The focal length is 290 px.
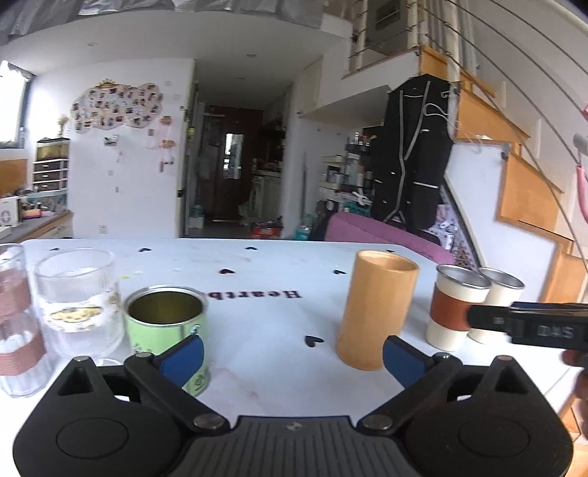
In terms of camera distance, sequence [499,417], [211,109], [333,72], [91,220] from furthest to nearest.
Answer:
[211,109] → [91,220] → [333,72] → [499,417]

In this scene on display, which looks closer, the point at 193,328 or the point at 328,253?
the point at 193,328

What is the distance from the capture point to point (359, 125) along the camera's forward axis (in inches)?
88.90

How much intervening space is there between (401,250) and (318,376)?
678 mm

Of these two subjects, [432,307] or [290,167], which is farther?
[290,167]

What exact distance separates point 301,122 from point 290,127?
241 mm

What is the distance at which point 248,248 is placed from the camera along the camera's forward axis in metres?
0.677

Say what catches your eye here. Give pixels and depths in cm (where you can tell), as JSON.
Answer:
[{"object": "tall wooden cup", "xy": [378, 310], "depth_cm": 26.2}, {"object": "green tin can", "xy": [166, 318]}]

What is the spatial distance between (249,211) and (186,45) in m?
2.693

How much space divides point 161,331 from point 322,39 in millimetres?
2090

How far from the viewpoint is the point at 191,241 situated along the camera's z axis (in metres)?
0.688

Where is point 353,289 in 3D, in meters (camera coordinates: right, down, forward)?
(0.060, 0.051, 0.281)

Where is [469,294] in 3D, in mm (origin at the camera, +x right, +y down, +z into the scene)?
(210, 62, 292)

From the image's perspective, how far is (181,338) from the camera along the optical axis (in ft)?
0.629

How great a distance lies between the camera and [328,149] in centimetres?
255.7

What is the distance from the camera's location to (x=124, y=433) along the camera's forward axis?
44mm

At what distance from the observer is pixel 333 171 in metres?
2.095

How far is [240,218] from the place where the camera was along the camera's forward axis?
4492mm
